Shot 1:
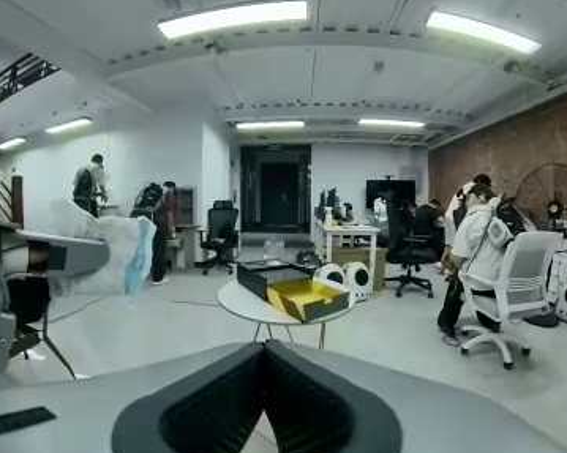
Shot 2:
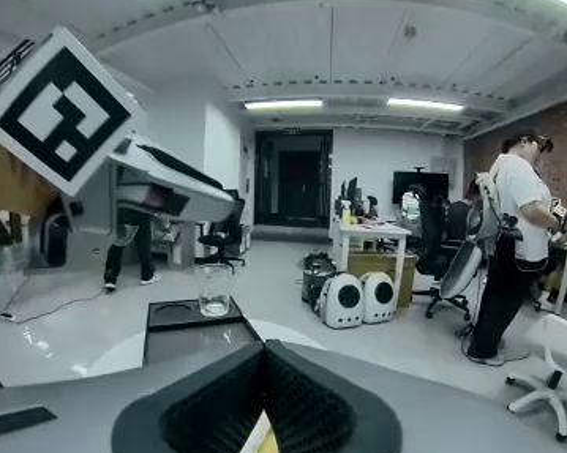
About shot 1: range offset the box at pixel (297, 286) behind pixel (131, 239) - 2 ft
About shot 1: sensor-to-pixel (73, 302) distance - 6 ft
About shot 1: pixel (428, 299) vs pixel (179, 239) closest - pixel (428, 299)
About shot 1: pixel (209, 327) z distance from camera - 6 ft
